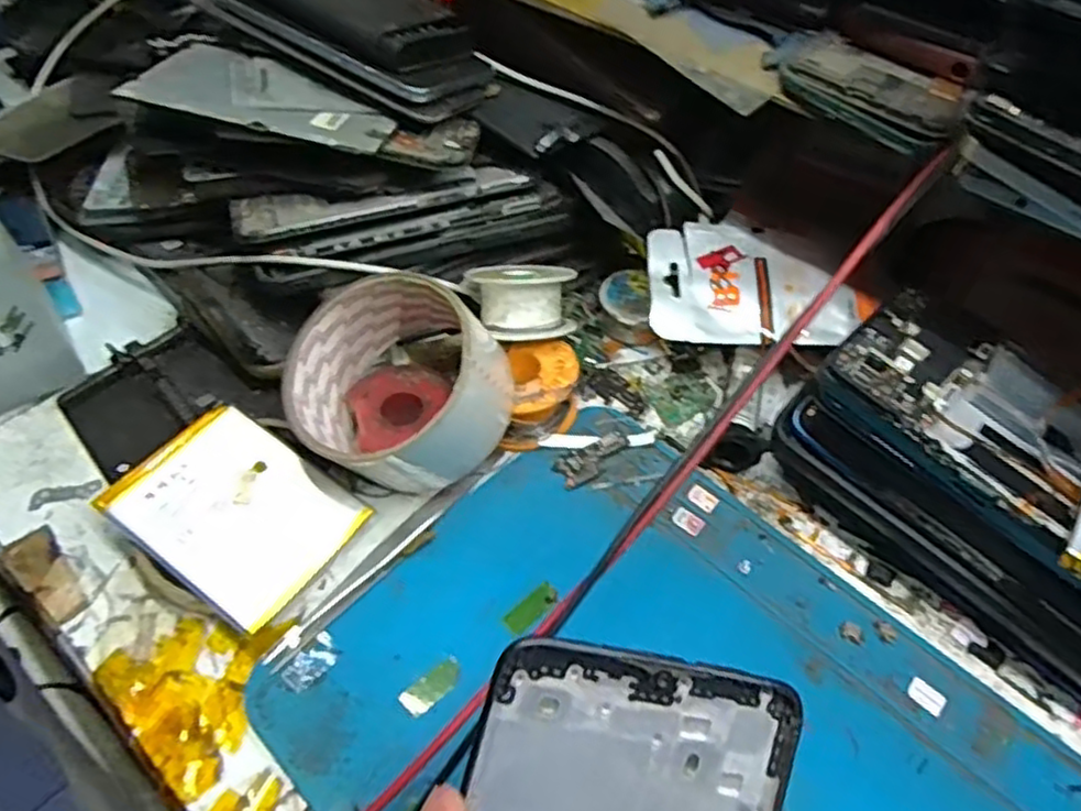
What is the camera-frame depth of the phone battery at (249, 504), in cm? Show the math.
Opposite edges: (158, 449), (309, 583)
Real span across the line of sight ≈ 8.1 cm
Span in the image = √((309 − 158)² + (583 − 449)²) = 202 px
Focal length ≈ 750 px
Distance from the camera = focal length × real span / span in the image = 750 × 8.1 / 202 = 30.1 cm
